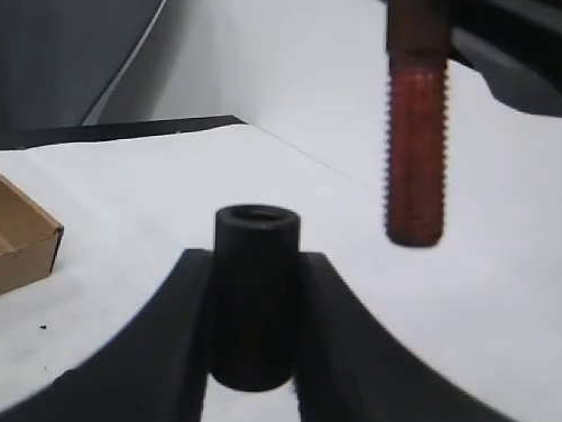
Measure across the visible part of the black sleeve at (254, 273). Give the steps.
Real size ≈ 3.6 cm
Edges: (254, 204), (254, 392)
Size in pixels = 392 − 204 = 188 px
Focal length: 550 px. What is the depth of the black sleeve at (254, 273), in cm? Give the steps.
Depth = focal length × real size ÷ size in pixels = 550 × 3.6 ÷ 188 = 10.5 cm
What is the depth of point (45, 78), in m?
0.968
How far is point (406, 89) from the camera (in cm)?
8.1
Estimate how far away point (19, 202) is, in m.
0.424
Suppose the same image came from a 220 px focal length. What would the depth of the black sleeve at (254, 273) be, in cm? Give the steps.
Depth = focal length × real size ÷ size in pixels = 220 × 3.6 ÷ 188 = 4.2 cm
